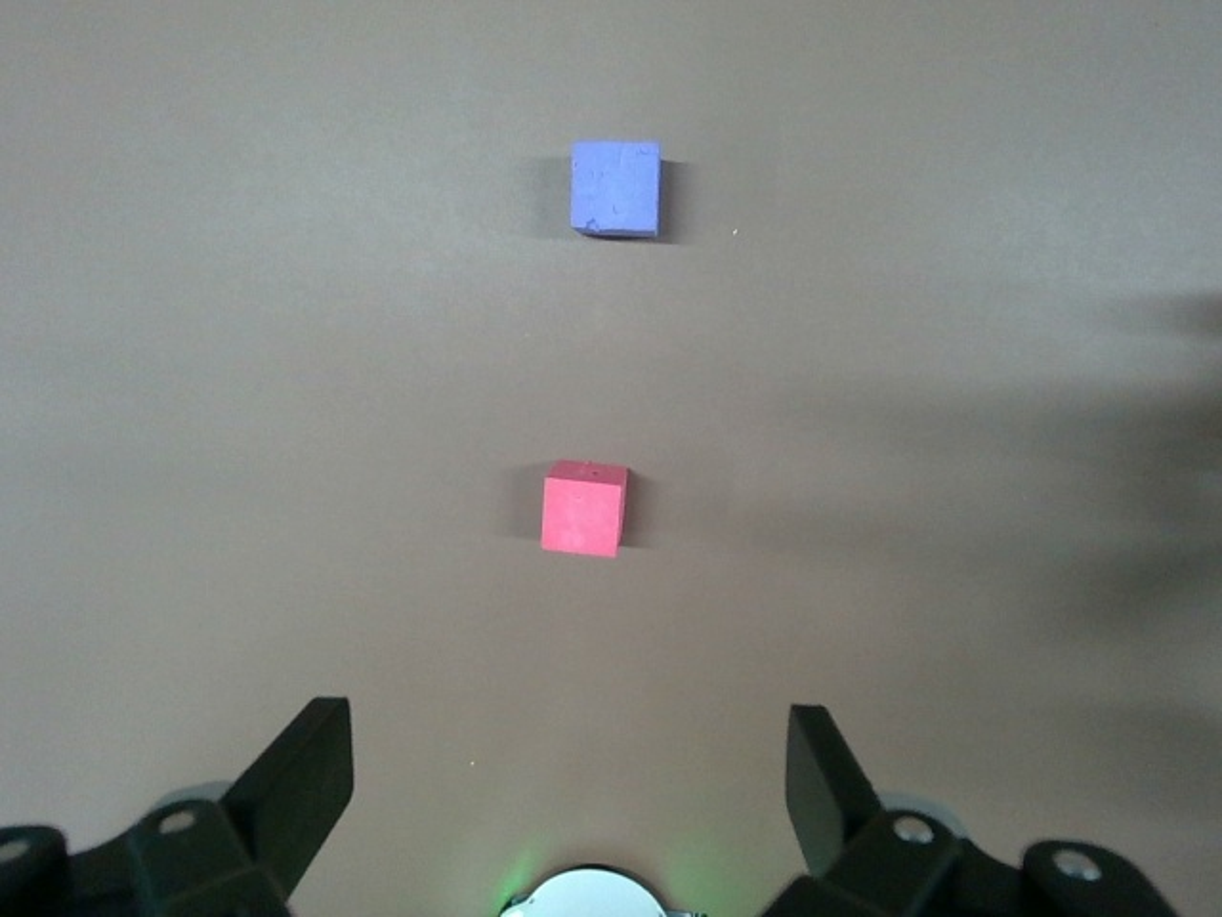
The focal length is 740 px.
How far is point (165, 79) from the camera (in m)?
0.575
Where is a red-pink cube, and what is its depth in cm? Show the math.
Pixel: (583, 509)
Edge pixels: (578, 554), (588, 463)
Size in the image = √((588 - 578)² + (554 - 463)²) = 92 px
Actual size ≈ 7.3 cm
Distance = focal length × actual size / size in the image = 740 × 7.3 / 92 = 58.7 cm
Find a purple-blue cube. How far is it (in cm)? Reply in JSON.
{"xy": [615, 188], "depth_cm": 51.7}
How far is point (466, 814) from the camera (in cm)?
70.7
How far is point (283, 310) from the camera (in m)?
0.610
